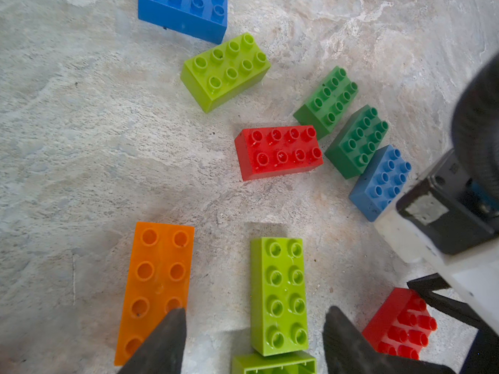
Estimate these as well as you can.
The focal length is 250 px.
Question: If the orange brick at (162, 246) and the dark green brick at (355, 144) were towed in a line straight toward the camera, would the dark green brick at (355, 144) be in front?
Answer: no

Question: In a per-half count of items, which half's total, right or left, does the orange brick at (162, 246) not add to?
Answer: right

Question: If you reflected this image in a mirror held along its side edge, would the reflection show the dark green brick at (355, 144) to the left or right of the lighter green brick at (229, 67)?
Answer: left

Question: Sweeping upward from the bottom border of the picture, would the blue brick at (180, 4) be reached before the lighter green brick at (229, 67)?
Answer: no

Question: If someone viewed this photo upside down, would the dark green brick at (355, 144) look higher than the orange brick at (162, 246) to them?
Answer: no

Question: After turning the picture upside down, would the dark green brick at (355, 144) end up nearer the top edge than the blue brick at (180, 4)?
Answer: yes

